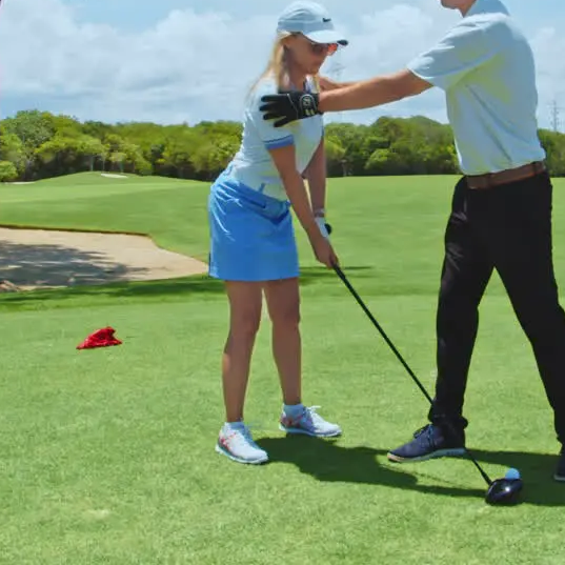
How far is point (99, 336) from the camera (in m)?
7.434
